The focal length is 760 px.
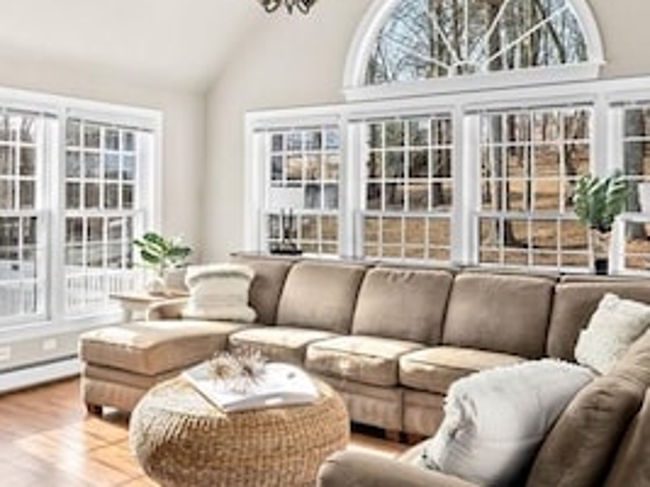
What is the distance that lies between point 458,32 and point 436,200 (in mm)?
1275

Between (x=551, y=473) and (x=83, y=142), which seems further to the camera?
(x=83, y=142)

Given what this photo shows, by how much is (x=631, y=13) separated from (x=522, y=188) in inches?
53.7

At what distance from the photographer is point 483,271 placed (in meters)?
5.08

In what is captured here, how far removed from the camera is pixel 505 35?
5.47 meters

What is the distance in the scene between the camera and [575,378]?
2.43 metres

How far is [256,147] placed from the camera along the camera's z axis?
22.1 feet

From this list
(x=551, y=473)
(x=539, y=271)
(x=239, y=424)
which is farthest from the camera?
(x=539, y=271)

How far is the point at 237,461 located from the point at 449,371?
151 centimetres

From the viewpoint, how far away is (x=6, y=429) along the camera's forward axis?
4.62m

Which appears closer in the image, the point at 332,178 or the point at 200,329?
the point at 200,329

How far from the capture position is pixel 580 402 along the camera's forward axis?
2.11 m

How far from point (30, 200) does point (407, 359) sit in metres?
3.20

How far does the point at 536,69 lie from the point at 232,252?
3123 millimetres

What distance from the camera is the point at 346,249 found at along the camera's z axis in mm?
6283

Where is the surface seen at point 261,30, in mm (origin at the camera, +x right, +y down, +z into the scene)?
(-568, -1895, 6600)

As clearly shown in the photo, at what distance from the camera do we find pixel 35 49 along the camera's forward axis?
5.42 meters

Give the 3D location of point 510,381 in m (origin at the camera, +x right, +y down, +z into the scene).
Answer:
(0.53, 0.39, 2.28)

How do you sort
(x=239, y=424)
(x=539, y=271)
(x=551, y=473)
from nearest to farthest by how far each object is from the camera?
(x=551, y=473) < (x=239, y=424) < (x=539, y=271)

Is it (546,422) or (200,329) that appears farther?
(200,329)

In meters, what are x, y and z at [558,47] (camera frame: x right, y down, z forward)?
(1.61, -1.37, 5.27)

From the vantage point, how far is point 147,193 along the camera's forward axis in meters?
6.74

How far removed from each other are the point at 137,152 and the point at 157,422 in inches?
151
